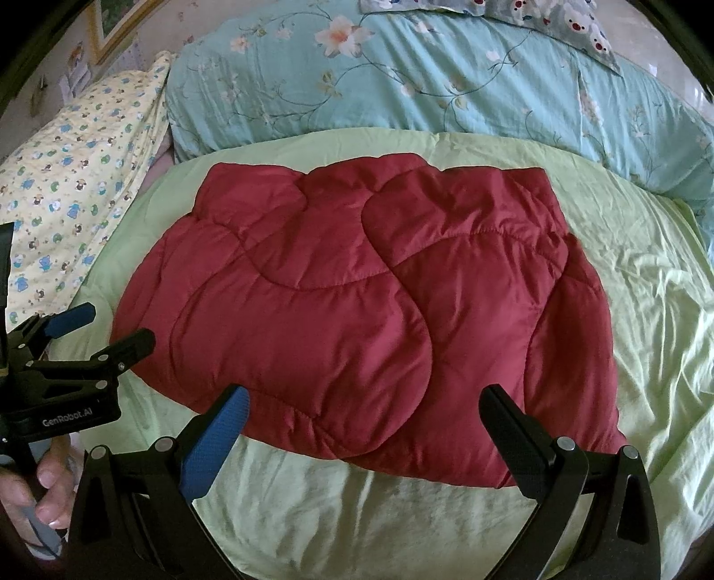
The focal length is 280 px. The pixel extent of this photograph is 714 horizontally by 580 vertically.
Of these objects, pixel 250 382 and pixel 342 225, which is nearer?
pixel 250 382

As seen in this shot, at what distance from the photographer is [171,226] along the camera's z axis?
280 mm

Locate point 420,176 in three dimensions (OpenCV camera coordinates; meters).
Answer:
(0.057, -0.124, 0.243)

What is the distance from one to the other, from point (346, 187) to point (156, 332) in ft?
0.741

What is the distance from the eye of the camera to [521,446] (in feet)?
0.216

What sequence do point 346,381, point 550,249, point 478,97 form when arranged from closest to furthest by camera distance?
point 346,381
point 550,249
point 478,97

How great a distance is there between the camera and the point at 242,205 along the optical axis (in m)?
0.265

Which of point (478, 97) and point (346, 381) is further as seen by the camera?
point (478, 97)

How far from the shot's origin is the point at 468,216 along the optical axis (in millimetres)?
200

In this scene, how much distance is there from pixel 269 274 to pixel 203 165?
0.576 meters

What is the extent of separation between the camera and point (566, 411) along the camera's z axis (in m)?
0.118

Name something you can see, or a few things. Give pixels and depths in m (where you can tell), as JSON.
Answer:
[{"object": "light green bedsheet", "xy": [660, 276]}, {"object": "yellow cartoon-print cloth", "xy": [76, 179]}, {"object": "dark red quilted padded garment", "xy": [365, 307], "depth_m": 0.170}, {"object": "rolled teal floral duvet", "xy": [424, 89], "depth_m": 0.398}]

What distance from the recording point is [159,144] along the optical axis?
49.9 centimetres

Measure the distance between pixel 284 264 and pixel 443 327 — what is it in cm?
12.3

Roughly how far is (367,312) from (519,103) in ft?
1.760

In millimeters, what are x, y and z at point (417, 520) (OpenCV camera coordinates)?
(40, 154, 147)

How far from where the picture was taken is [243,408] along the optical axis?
105 mm

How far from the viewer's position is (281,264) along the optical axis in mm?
202
